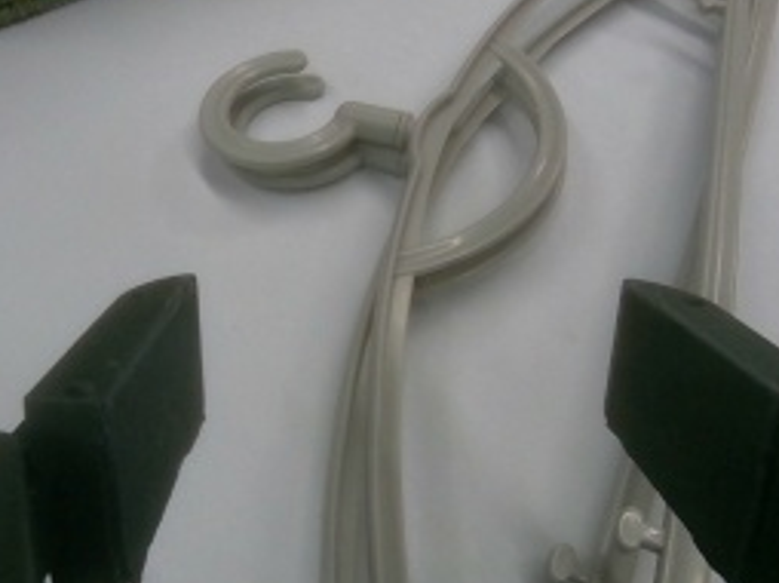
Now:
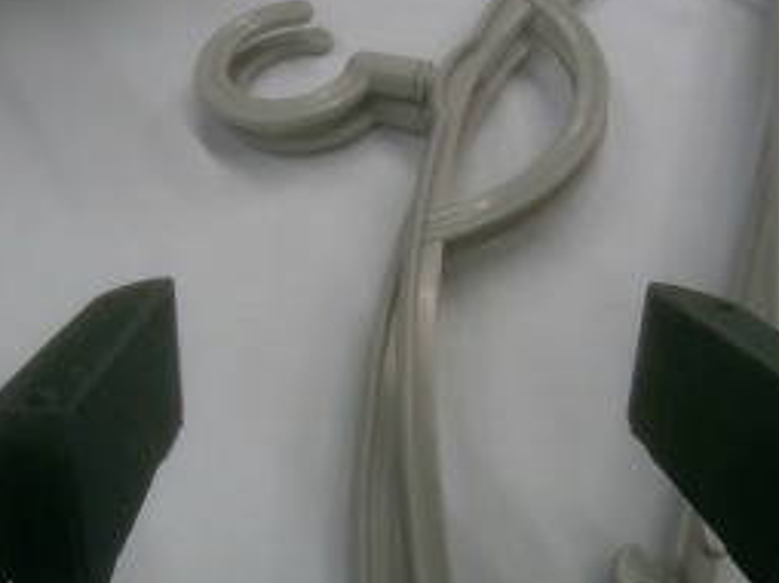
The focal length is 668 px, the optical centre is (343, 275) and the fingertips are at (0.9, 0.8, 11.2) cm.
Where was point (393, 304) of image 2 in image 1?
[368, 328]
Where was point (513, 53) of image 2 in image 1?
[486, 105]
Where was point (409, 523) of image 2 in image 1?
[372, 521]
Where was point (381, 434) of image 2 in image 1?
[354, 440]
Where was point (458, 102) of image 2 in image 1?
[434, 149]
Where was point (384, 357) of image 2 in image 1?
[358, 376]
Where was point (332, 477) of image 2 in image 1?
[308, 480]
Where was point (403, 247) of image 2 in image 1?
[378, 278]
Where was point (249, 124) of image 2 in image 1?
[247, 163]
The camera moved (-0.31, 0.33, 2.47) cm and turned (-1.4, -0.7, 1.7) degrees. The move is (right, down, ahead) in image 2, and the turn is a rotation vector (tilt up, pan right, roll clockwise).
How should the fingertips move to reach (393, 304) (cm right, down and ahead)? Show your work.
Same point in image 1: (368, 328)
Lens distortion: small
Corrected for the turn = (368, 328) rotated by (1.4, 0.7, -1.7) degrees = (377, 311)
Shift in x = 377 − 393 = -16 px
Pixels from centre = 377 − 343 = 34 px
Depth = (focal length × move right − pixels from centre × move ahead) ÷ shift = (668 × (-0.31) − 34 × 2.47) ÷ (-16) = (-207.08 − 83.98) ÷ (-16) = -291.06 ÷ (-16) = 18.2 cm
Right of the camera = (x − centre x) × depth ÷ focal length = (393 − 343) × 18.2 ÷ 668 = 1.4 cm
Down from the camera = (y − centre y) × depth ÷ focal length = (304 − 275) × 18.2 ÷ 668 = 0.8 cm
Offset = (right, down, depth) − fingertips = (1.4, 0.8, 18.2) − (0.9, 0.8, 11.2) = (0.5, 0.0, 7.0) cm
Between the fingers? no
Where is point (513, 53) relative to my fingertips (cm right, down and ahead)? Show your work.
Same point in image 1: (486, 105)
Lens distortion: small
Corrected for the turn = (486, 105) rotated by (1.4, 0.7, -1.7) degrees = (490, 83)
Shift in y = 83 − 53 = 30 px
Pixels from centre = 83 − 275 = -192 px
Depth = (focal length × move down − pixels from centre × move ahead) ÷ shift = (668 × 0.33 − (-192) × 2.47) ÷ 30 = (220.44 − (-474.24)) ÷ 30 = 694.68 ÷ 30 = 23.2 cm
Right of the camera = (x − centre x) × depth ÷ focal length = (513 − 343) × 23.2 ÷ 668 = 5.9 cm
Down from the camera = (y − centre y) × depth ÷ focal length = (53 − 275) × 23.2 ÷ 668 = -7.7 cm
Offset = (right, down, depth) − fingertips = (5.9, -7.7, 23.2) − (0.9, 0.8, 11.2) = (5.0, -8.5, 12.0) cm
Between the fingers? no
